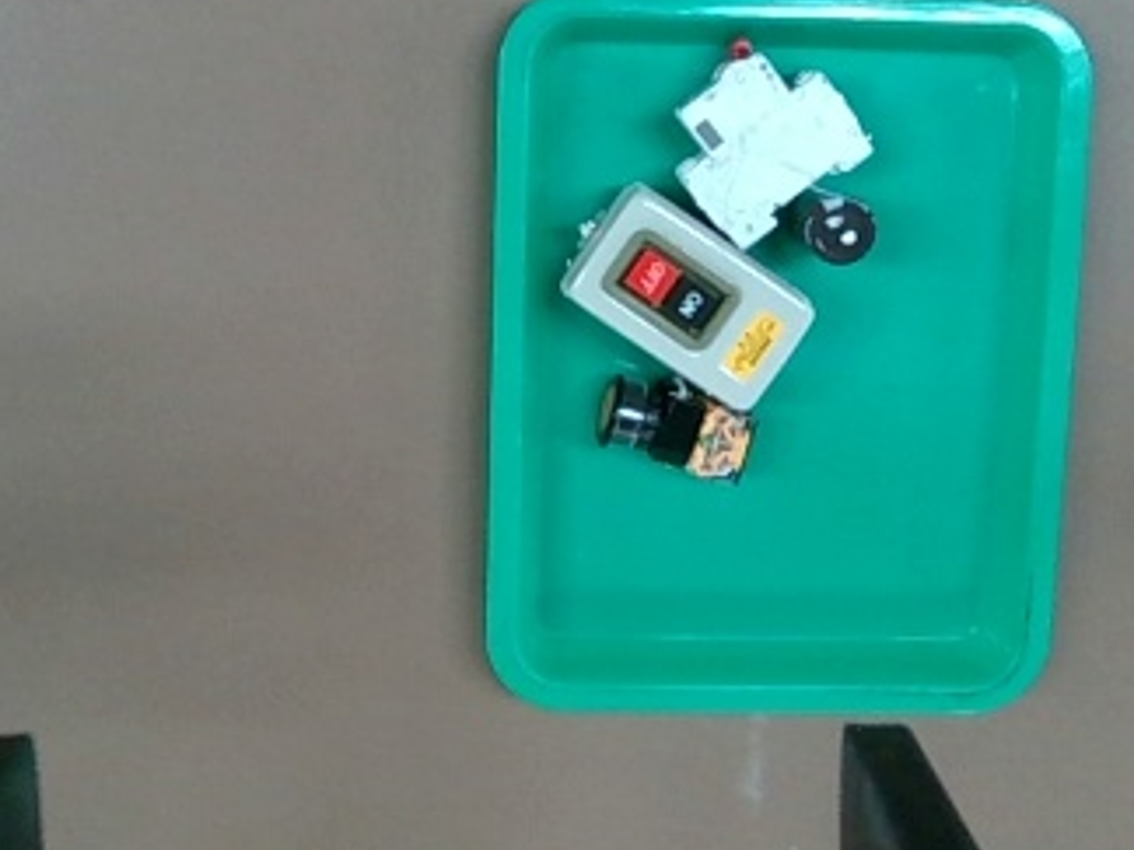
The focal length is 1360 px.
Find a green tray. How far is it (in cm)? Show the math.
Pixel: (876, 575)
Edges: (495, 344), (1068, 360)
Size in the image = sqrt((1068 - 495)^2 + (360 - 344)^2) = 573 px
Real size ≈ 26.1 cm
Depth = focal length * real size / size in the image = 1360 * 26.1 / 573 = 61.9 cm
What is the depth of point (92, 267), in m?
0.622
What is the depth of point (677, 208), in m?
0.574
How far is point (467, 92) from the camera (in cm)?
61.7
